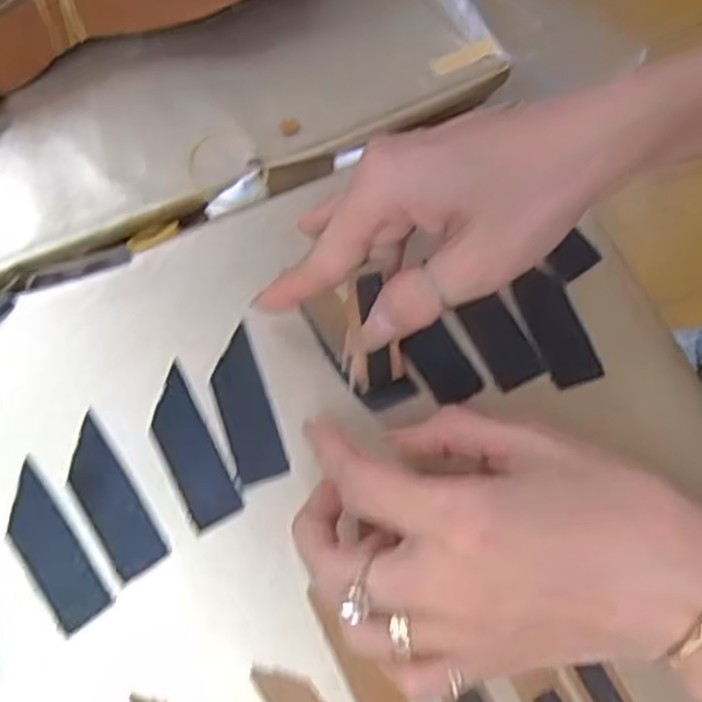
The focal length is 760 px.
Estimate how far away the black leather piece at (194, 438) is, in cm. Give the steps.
Endpoints: (170, 368), (239, 511)
Physical span ≈ 6.6 cm
Span in pixels = sqrt((239 - 170)^2 + (511 - 368)^2) = 159 px
Distance from the camera = focal length * physical span / span in pixels = 760 * 6.6 / 159 = 31.5 cm
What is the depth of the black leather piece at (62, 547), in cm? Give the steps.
Endpoints: (22, 466), (105, 608)
Physical span ≈ 6.5 cm
Span in pixels = sqrt((105 - 22)^2 + (608 - 466)^2) = 164 px
Distance from the camera = focal length * physical span / span in pixels = 760 * 6.5 / 164 = 30.1 cm
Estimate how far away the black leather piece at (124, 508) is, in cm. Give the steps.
Endpoints: (83, 421), (159, 562)
Physical span ≈ 6.5 cm
Span in pixels = sqrt((159 - 83)^2 + (562 - 421)^2) = 160 px
Distance from the camera = focal length * physical span / span in pixels = 760 * 6.5 / 160 = 30.9 cm
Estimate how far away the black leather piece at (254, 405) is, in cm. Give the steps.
Endpoints: (237, 328), (280, 475)
Physical span ≈ 6.5 cm
Span in pixels = sqrt((280 - 237)^2 + (475 - 328)^2) = 153 px
Distance from the camera = focal length * physical span / span in pixels = 760 * 6.5 / 153 = 32.3 cm
